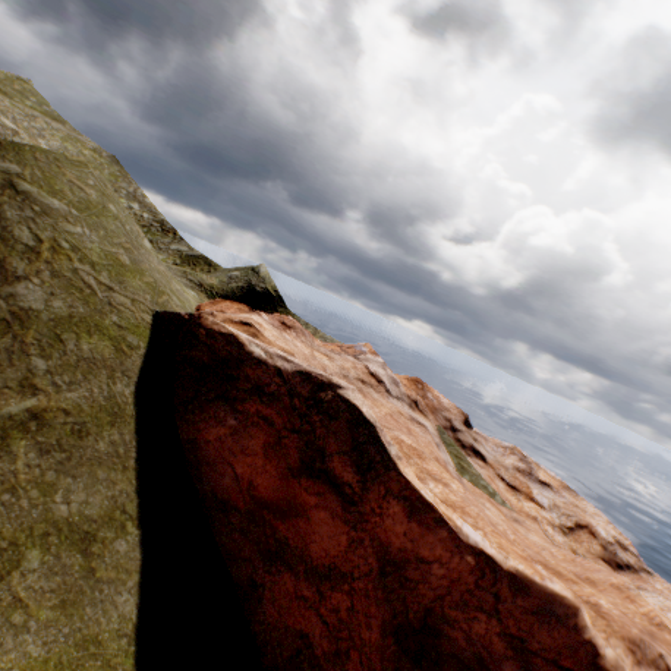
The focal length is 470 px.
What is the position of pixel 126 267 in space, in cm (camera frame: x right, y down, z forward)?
(-970, -310, 2116)

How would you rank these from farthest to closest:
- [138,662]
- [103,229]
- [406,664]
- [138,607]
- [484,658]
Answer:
[103,229]
[484,658]
[406,664]
[138,607]
[138,662]

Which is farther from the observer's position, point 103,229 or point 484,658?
point 103,229

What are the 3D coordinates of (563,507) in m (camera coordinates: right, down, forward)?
(16.76, 12.93, 35.64)

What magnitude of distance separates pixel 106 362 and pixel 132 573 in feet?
25.6

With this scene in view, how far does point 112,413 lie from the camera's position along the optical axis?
54.0 ft

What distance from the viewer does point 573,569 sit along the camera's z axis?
25563 millimetres

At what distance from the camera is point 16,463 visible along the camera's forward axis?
1315cm

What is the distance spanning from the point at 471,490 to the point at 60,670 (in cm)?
2318

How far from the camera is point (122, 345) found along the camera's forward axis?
60.6 ft

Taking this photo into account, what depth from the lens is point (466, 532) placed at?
17020 mm

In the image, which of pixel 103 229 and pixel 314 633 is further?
pixel 103 229

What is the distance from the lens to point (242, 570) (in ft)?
54.9

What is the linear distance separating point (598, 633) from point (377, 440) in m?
12.5

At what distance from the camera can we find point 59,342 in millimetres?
16190

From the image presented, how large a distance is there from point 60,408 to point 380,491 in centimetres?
1162

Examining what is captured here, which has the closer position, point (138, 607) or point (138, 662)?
point (138, 662)

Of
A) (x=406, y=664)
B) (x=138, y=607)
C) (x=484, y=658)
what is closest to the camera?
(x=138, y=607)

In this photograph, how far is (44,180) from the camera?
2057 centimetres

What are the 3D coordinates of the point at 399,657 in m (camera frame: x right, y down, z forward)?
(2.10, 10.77, 15.12)

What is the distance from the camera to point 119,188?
52190mm

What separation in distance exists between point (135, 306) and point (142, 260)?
383 centimetres

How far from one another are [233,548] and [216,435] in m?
4.36
